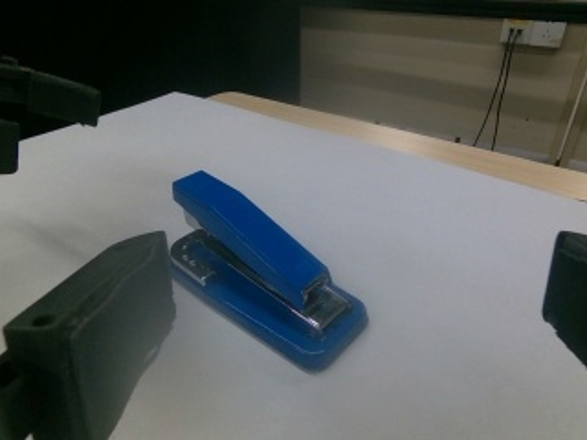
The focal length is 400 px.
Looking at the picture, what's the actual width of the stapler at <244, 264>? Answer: Approximately 5.8 centimetres.
